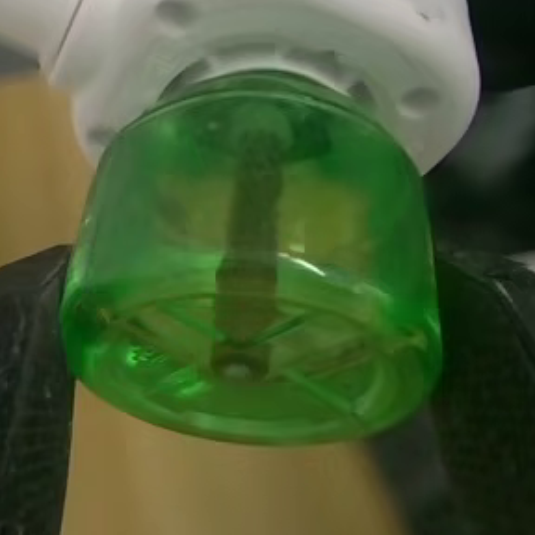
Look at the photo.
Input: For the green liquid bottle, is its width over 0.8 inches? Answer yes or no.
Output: yes
